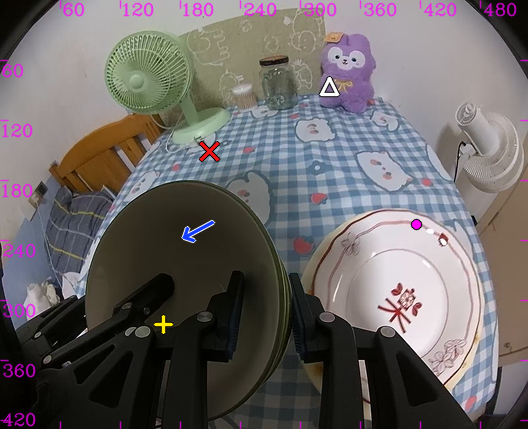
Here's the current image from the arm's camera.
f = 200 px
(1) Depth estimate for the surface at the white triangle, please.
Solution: I'd estimate 374 millimetres.
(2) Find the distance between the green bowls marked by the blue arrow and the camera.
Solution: The green bowls marked by the blue arrow sits about 137 millimetres away.
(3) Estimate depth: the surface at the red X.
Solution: I'd say 403 millimetres.
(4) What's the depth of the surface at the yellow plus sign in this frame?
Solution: Roughly 129 millimetres from the viewpoint.
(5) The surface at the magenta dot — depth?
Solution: It's about 161 millimetres away.
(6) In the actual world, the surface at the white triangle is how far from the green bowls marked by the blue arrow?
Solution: The distance is about 466 millimetres.
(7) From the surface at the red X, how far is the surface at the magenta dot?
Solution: It's about 393 millimetres.
